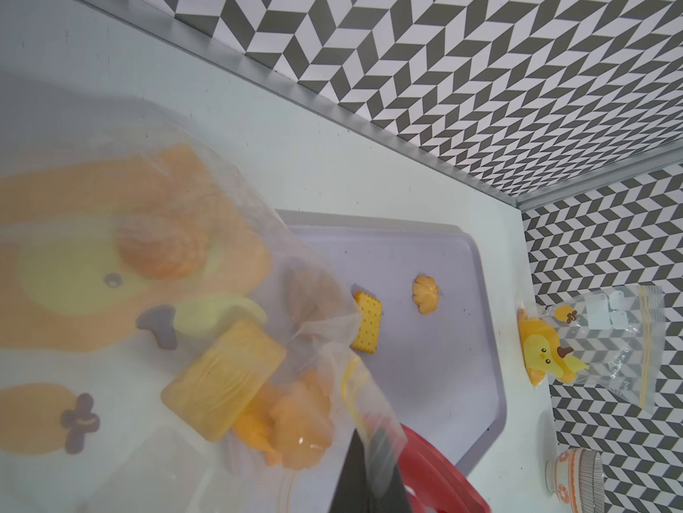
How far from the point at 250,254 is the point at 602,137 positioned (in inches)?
23.45

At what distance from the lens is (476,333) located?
1.443 ft

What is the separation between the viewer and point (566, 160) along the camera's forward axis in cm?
54.3

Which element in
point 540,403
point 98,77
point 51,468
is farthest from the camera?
point 540,403

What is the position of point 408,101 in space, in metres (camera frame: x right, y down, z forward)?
(0.079, -0.170, 0.343)

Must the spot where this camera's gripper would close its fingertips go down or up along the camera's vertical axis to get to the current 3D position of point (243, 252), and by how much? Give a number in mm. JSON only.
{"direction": "up", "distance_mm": 57}

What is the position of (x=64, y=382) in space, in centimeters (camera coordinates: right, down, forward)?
(-13.8, 5.9, 14.4)

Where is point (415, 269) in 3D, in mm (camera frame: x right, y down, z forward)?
(96, 16, 366)

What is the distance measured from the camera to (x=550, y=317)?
509mm

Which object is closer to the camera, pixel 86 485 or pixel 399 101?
pixel 86 485

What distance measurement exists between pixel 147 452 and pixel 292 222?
17.5cm

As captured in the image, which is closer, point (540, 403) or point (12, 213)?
point (12, 213)

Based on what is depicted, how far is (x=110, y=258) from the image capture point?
16.5cm

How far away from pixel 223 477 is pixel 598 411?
79.3 centimetres

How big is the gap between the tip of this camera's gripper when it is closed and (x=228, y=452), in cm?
13.0

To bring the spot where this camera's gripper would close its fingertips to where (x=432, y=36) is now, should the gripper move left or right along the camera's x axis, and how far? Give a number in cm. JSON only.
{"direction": "right", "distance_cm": 8.1}

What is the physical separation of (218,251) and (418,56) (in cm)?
25.5

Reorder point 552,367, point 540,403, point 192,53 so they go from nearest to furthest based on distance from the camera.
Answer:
1. point 192,53
2. point 552,367
3. point 540,403

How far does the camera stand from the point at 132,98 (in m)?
0.193

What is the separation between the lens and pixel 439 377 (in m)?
0.359

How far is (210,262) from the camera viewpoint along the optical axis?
0.639 feet

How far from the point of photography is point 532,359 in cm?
51.7

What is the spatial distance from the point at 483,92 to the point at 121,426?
43.5cm

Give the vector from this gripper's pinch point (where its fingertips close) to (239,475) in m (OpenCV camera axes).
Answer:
(-0.068, 0.076, 0.087)

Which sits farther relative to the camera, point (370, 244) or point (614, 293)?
point (614, 293)

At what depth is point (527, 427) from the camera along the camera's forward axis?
498 millimetres

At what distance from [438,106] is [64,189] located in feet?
1.185
